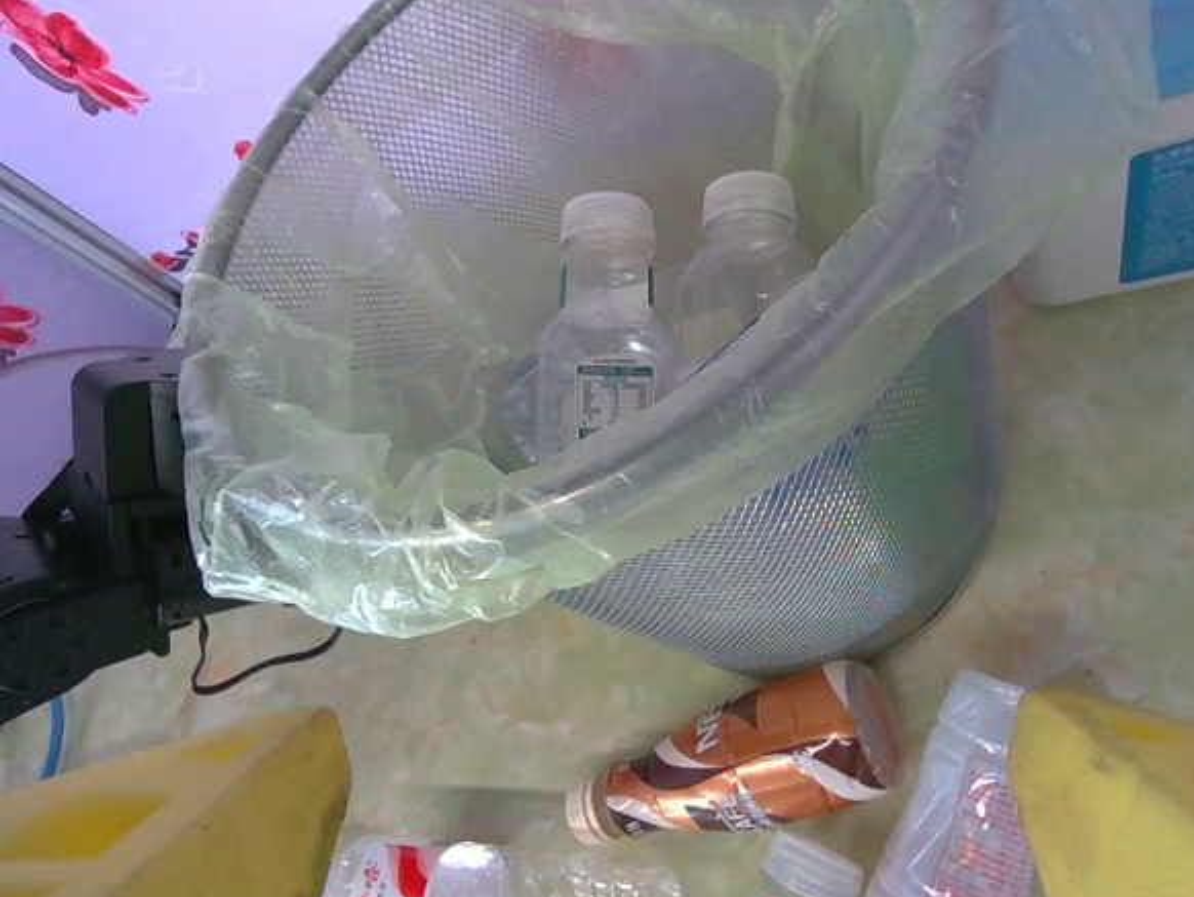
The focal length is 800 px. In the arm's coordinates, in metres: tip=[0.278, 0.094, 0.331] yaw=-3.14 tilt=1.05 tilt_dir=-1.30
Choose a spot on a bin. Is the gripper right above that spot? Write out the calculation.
Bin: at (821, 547)
Spot straight below the gripper: (975, 857)
Error right in the picture ≈ -0.017 m
Error up in the picture ≈ 0.084 m
Picture right, in the arm's axes = (cos(yaw), sin(yaw)) = (cos(-3.14), sin(-3.14)) = (-1.000, -0.002)
Picture up, in the arm's axes = (-sin(yaw), cos(yaw)) = (0.002, -1.000)
Move = error right * picture right + error up * picture up = -0.017 * (-1.000, -0.002) + 0.084 * (0.002, -1.000) = (0.017, -0.084) m
Target = tip + move = (0.278, 0.094) + (0.017, -0.084) = (0.295, 0.010) m
Length of the move = sqrt(0.017^2 + (-0.084)^2) = 0.086 m
Lined up (within 0.02 m)? 0.086 >= 0.02, so no
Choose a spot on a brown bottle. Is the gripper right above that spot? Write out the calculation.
Brown bottle: at (749, 762)
Spot straight below the gripper: (975, 857)
Error right in the picture ≈ -0.084 m
Error up in the picture ≈ 0.039 m
Picture right, in the arm's axes = (cos(yaw), sin(yaw)) = (cos(-3.14), sin(-3.14)) = (-1.000, -0.002)
Picture up, in the arm's axes = (-sin(yaw), cos(yaw)) = (0.002, -1.000)
Move = error right * picture right + error up * picture up = -0.084 * (-1.000, -0.002) + 0.039 * (0.002, -1.000) = (0.084, -0.039) m
Target = tip + move = (0.278, 0.094) + (0.084, -0.039) = (0.362, 0.055) m
Length of the move = sqrt(0.084^2 + (-0.039)^2) = 0.093 m
Lined up (within 0.02 m)? 0.093 >= 0.02, so no
